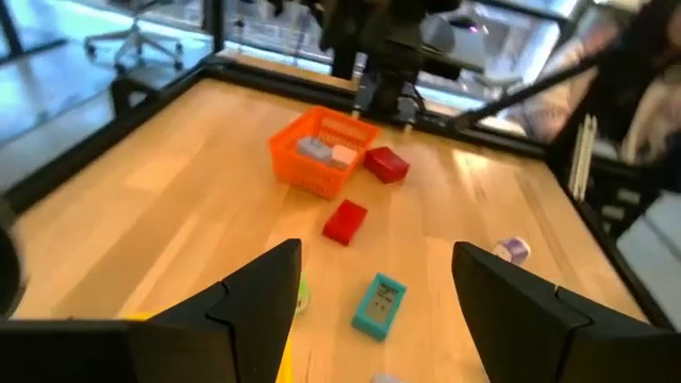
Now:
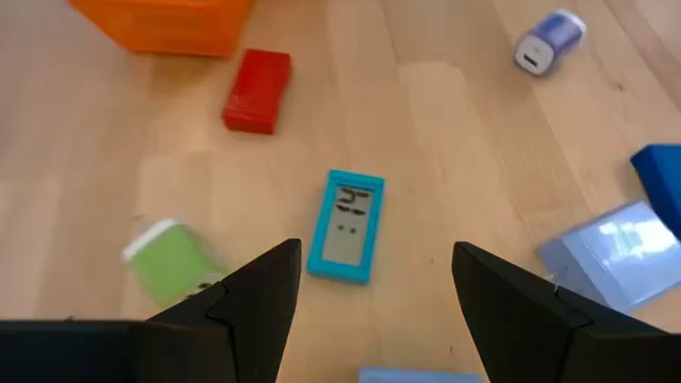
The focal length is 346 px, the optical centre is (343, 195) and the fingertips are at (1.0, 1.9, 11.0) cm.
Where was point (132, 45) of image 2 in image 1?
[281, 175]
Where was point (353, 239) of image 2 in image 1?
[382, 311]
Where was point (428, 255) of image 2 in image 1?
[421, 339]
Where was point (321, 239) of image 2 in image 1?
[365, 306]
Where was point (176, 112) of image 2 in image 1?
[295, 217]
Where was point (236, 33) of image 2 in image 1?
[339, 190]
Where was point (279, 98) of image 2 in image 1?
[355, 229]
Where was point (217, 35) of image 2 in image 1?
[329, 187]
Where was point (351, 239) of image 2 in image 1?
[381, 311]
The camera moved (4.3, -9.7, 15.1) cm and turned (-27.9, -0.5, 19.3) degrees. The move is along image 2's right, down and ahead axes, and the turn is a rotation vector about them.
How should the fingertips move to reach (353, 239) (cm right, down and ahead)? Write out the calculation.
In image 1: (382, 311)
Lens distortion: small
Corrected for the turn = (382, 311) rotated by (27.9, 0.5, -19.3) degrees = (391, 122)
Parallax in y = 122 − 239 = -117 px
Pixels from centre = 122 − 195 = -73 px
Depth = (focal length × move down − pixels from centre × move ahead) ÷ parallax = (346 × (-9.7) − (-73) × 15.1) ÷ (-117) = (-3356.2 − (-1102.3)) ÷ (-117) = -2253.9 ÷ (-117) = 19.3 cm
Right of the camera = (x − centre x) × depth ÷ focal length = (353 − 343) × 19.3 ÷ 346 = 0.6 cm
Down from the camera = (y − centre y) × depth ÷ focal length = (239 − 195) × 19.3 ÷ 346 = 2.5 cm
Offset = (right, down, depth) − fingertips = (0.6, 2.5, 19.3) − (1.0, 1.9, 11.0) = (-0.4, 0.6, 8.3) cm
Between the fingers? no
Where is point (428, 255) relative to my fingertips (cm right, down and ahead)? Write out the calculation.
In image 1: (421, 339)
Lens distortion: small
Corrected for the turn = (421, 339) rotated by (27.9, 0.5, -19.3) degrees = (433, 134)
Parallax in y = 134 − 255 = -121 px
Pixels from centre = 134 − 195 = -61 px
Depth = (focal length × move down − pixels from centre × move ahead) ÷ parallax = (346 × (-9.7) − (-61) × 15.1) ÷ (-121) = (-3356.2 − (-921.1)) ÷ (-121) = -2435.1 ÷ (-121) = 20.1 cm
Right of the camera = (x − centre x) × depth ÷ focal length = (428 − 343) × 20.1 ÷ 346 = 4.9 cm
Down from the camera = (y − centre y) × depth ÷ focal length = (255 − 195) × 20.1 ÷ 346 = 3.5 cm
Offset = (right, down, depth) − fingertips = (4.9, 3.5, 20.1) − (1.0, 1.9, 11.0) = (3.9, 1.6, 9.1) cm
Between the fingers? no
